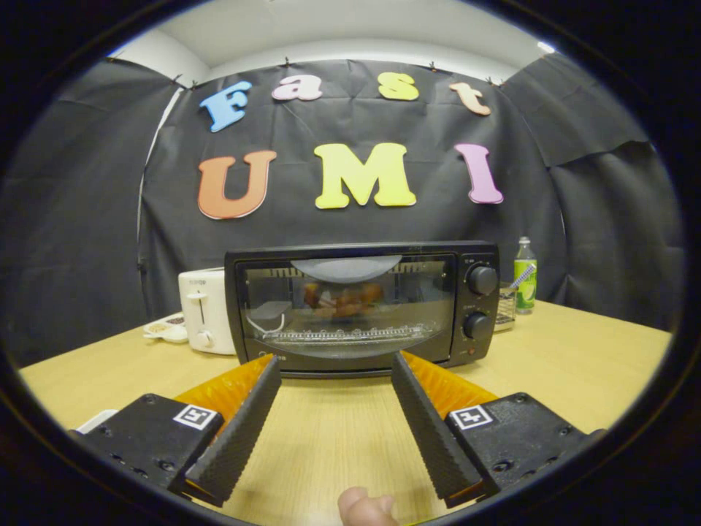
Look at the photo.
A string stretched from the small dish located at x=165, y=331 to the toaster oven located at x=361, y=307 would measure 43.7 centimeters.
A string stretched from the green-labelled bottle located at x=529, y=284 to the spot at x=332, y=223 would measure 63.6 centimeters.
A string stretched from the spot at x=385, y=416 to the white toaster located at x=205, y=318 would measure 31.9 centimeters.
A string stretched from the spot at x=372, y=155 to the spot at x=211, y=359 would measure 90.3 centimeters.
